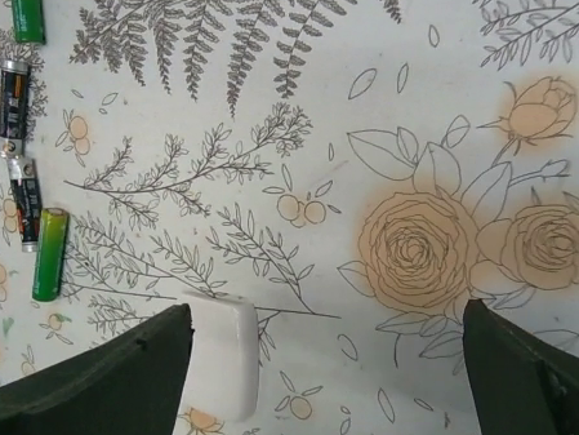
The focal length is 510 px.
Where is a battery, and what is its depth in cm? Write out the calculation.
Location: (54, 217)
Opposite edges: (44, 300), (56, 208)
Apparent size = sqrt((56 - 44)^2 + (300 - 208)^2) = 93 px
Actual size ≈ 4.3 cm
Distance = focal length * actual size / apparent size = 510 * 4.3 / 93 = 23.6 cm
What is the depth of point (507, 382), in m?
0.113
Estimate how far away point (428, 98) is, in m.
0.157
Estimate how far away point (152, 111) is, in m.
0.198
